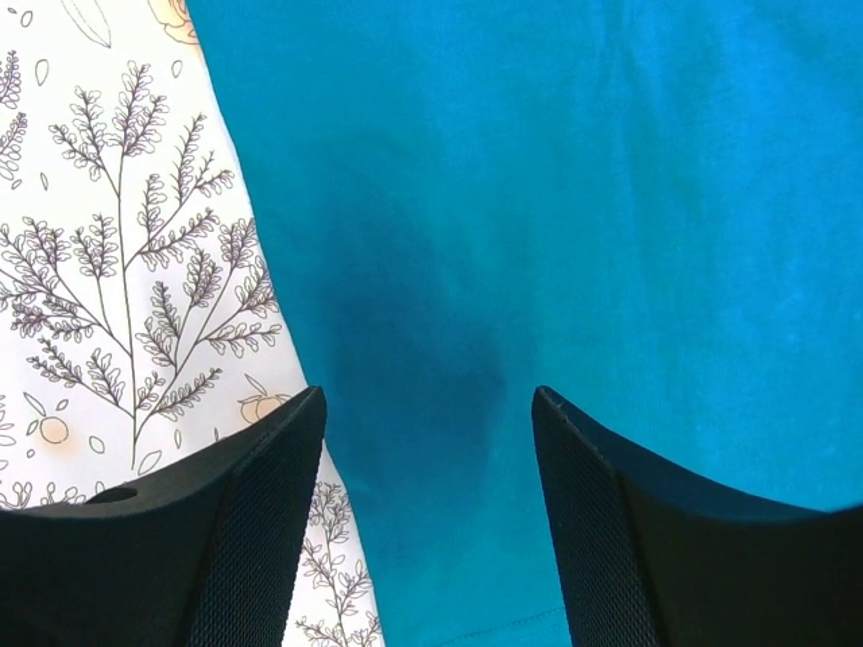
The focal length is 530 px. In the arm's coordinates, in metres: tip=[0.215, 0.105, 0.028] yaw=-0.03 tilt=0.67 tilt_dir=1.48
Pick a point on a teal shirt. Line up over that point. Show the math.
Teal shirt: at (591, 198)
Where the gripper would land: (425, 379)
Gap right in the image ~ 0.048 m
Gap up in the image ~ 0.055 m
Image right, in the arm's axes = (cos(yaw), sin(yaw)) = (cos(-0.03), sin(-0.03)) = (1.000, -0.030)
Image up, in the arm's axes = (-sin(yaw), cos(yaw)) = (0.030, 1.000)
Move = gap right * image right + gap up * image up = 0.048 * (1.000, -0.030) + 0.055 * (0.030, 1.000) = (0.050, 0.054) m
Target = tip + move = (0.215, 0.105) + (0.050, 0.054) = (0.265, 0.159) m
Length of the move = sqrt(0.050**2 + 0.054**2) = 0.074 m
Lined up before the move (within 0.02 m)? 0.074 >= 0.02, so no
